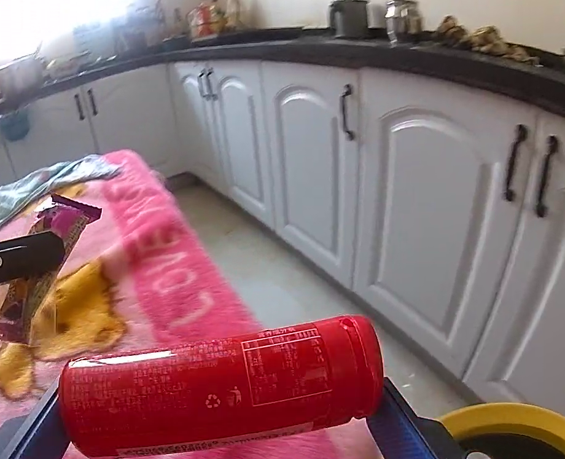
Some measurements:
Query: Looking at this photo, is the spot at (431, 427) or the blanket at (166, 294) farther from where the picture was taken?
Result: The blanket at (166, 294).
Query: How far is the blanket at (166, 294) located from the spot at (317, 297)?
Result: 86.1 centimetres.
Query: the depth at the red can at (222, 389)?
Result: 8.8 centimetres.
